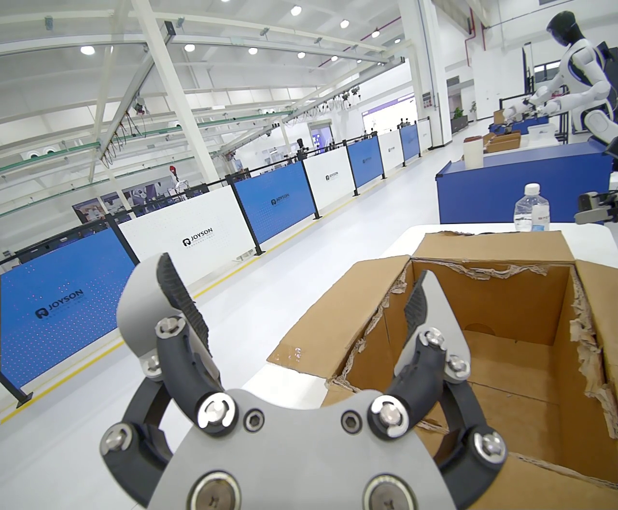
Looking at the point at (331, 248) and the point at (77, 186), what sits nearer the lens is the point at (331, 248).
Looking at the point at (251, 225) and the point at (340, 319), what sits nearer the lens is the point at (340, 319).
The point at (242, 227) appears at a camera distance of 314 centimetres.
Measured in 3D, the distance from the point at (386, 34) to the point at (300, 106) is 448 centimetres.
